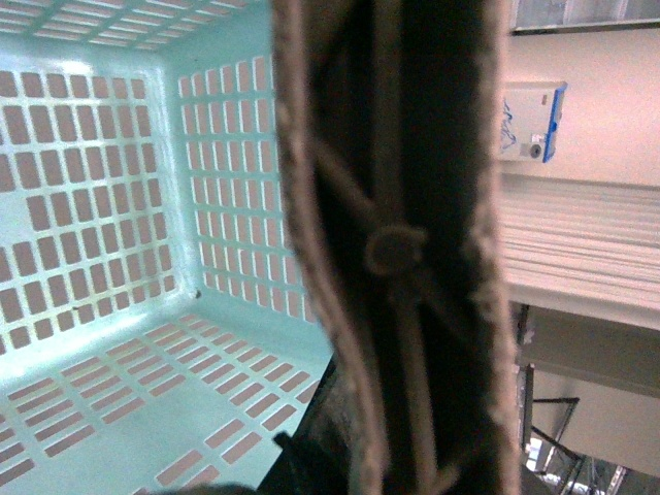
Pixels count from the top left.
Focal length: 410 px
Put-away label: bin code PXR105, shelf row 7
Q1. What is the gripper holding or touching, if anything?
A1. It's not clear; a dark, blurry object with a brown rim blocks the view.

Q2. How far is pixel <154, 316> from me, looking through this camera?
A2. About 328 millimeters.

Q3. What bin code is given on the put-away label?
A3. PXR105

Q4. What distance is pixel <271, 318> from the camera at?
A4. About 309 millimeters.

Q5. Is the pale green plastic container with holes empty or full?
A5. The part in view looks empty.

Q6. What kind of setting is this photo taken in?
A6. It looks like an indoor room with pale walls.

